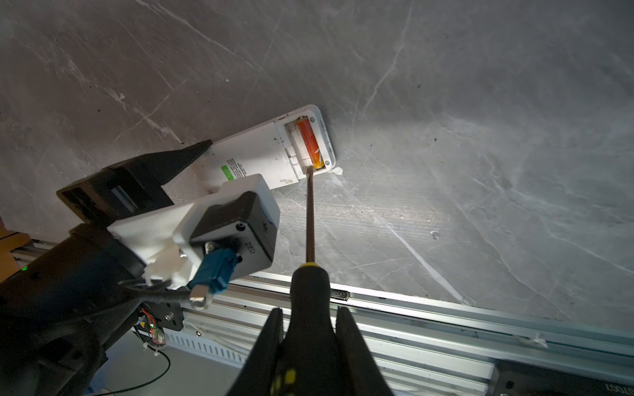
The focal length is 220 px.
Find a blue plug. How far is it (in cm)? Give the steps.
Pixel: (219, 263)
Opposite edges: (201, 263), (229, 280)
Size in pixels = √((229 − 201)² + (280 − 263)²) = 33 px
Physical size ≈ 1.5 cm
Distance = focal length × physical size ÷ size in pixels = 220 × 1.5 ÷ 33 = 10.0 cm
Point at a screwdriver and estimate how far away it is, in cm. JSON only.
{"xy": [309, 370], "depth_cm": 6.2}
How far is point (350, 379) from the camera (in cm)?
6.2
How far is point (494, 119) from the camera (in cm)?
16.0
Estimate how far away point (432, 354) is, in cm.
24.2
